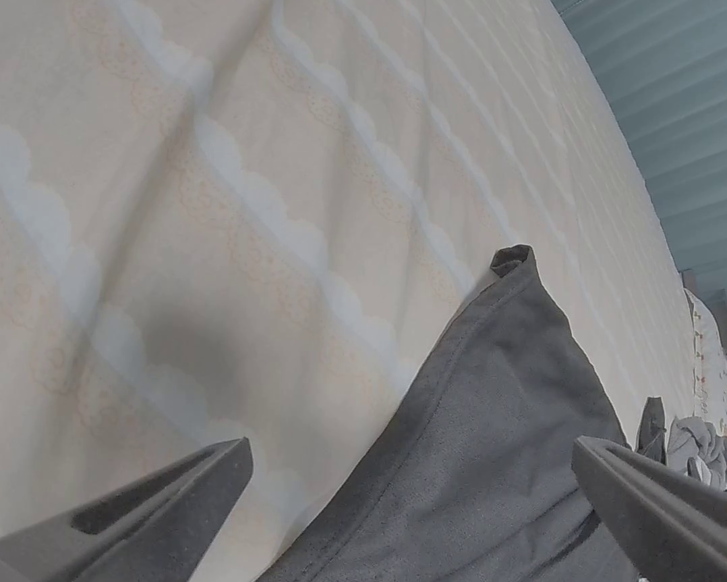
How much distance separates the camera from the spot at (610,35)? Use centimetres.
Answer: Estimated at 90.6 centimetres.
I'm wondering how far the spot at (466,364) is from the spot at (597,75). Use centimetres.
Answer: Approximately 148.3 centimetres.
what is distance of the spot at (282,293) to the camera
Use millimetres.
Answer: It's 140 millimetres away.
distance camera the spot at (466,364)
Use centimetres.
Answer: Roughly 19.0 centimetres.
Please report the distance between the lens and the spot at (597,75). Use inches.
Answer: Somewhere near 40.6 inches.
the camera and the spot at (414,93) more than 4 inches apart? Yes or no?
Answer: yes
